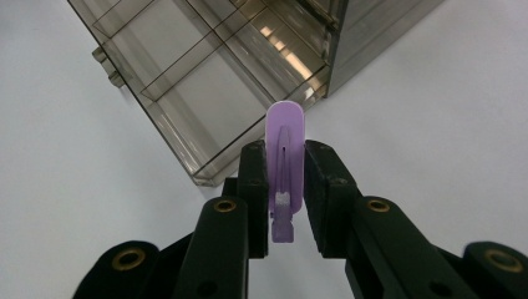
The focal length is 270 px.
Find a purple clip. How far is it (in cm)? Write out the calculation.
Location: (284, 116)
Opposite edges: (285, 101), (285, 242)
Apparent size = 242 - 101 = 141 px
Physical size ≈ 4.8 cm
Depth = focal length · physical size / apparent size = 270 · 4.8 / 141 = 9.2 cm
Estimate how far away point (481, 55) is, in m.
0.166
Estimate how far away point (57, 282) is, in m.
0.182
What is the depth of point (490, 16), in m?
0.170
